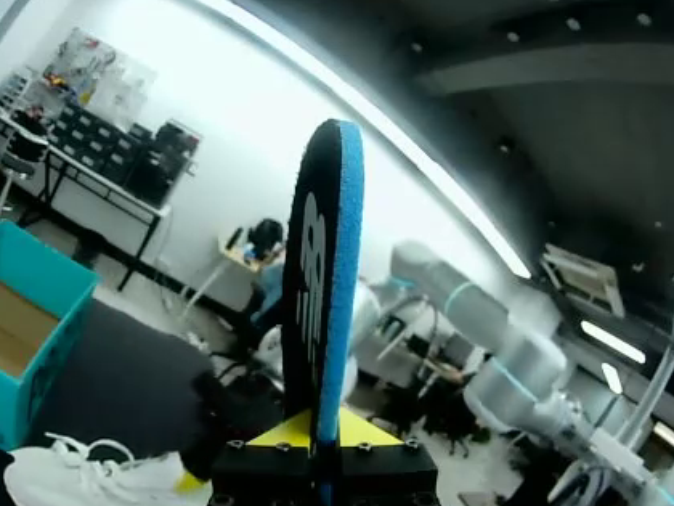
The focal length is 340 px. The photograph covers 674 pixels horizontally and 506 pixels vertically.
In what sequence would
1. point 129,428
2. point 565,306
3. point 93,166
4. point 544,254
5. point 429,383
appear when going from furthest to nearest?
point 565,306 > point 429,383 > point 544,254 > point 93,166 > point 129,428

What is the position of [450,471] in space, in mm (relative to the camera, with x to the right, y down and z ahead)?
(1216, 2259, 2878)

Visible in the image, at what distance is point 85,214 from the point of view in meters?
2.509

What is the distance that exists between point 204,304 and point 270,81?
2.220 m

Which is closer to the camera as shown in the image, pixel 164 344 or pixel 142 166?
pixel 164 344

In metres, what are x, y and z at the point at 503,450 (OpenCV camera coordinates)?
(2.857, 3.260, 4.516)

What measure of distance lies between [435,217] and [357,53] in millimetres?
2066

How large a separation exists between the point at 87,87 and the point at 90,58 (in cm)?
30.6

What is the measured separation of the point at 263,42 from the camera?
2731 millimetres

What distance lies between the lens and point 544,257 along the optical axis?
3338 mm

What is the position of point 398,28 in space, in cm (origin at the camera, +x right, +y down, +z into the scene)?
(58.2, -210.9, 262.6)

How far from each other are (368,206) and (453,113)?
137.9cm

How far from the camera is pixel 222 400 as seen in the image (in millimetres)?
341

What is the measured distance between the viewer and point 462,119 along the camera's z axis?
3.279 meters

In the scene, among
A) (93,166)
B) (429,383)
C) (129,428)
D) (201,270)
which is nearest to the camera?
(129,428)

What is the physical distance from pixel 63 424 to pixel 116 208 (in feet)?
9.294

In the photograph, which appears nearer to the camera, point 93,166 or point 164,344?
point 164,344

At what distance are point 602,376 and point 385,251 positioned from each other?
5217mm

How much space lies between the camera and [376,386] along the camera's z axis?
4.024 metres

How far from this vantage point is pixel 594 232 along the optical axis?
3205 millimetres

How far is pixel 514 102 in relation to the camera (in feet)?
8.578

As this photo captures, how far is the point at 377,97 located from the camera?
2.784 meters

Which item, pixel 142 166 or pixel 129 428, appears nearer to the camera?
pixel 129 428
